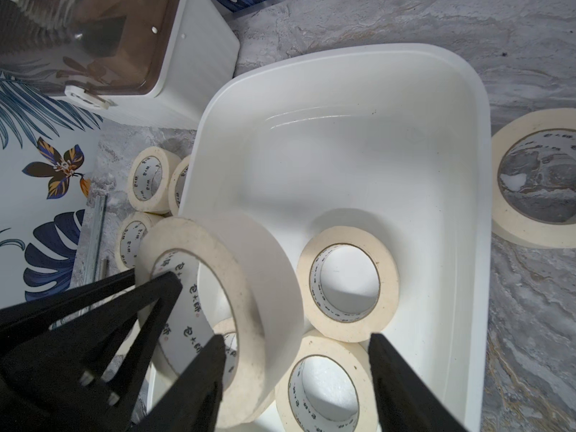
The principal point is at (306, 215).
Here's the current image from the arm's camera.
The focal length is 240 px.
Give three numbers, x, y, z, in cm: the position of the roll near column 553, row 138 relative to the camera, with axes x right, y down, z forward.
(24.8, -6.6, 23.5)
